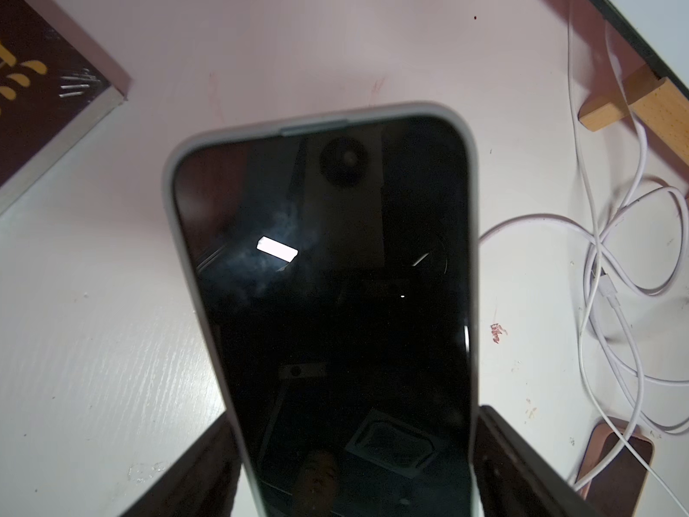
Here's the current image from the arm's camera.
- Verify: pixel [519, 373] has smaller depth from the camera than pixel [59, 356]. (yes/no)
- No
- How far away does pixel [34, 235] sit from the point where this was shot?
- From the lens, pixel [34, 235] is about 0.153 m away.
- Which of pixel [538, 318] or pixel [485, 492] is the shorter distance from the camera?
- In this photo, of pixel [538, 318] and pixel [485, 492], the one closer to the camera is pixel [485, 492].
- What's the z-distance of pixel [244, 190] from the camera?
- The camera sees pixel [244, 190] at a depth of 0.068 m.
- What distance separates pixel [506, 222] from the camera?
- The estimated depth of pixel [506, 222] from the camera is 0.219 m.
